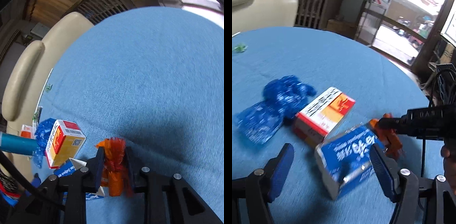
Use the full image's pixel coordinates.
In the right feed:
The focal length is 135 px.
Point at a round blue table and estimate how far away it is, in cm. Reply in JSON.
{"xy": [309, 59], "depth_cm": 35.6}
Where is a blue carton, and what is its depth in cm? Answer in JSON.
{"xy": [348, 157], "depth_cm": 15.1}
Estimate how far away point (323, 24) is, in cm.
175.7
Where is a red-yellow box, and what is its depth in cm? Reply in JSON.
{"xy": [325, 111], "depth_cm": 18.4}
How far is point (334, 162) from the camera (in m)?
0.145
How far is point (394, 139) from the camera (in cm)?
20.0
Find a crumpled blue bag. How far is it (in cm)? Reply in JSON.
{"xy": [278, 105], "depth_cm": 17.1}
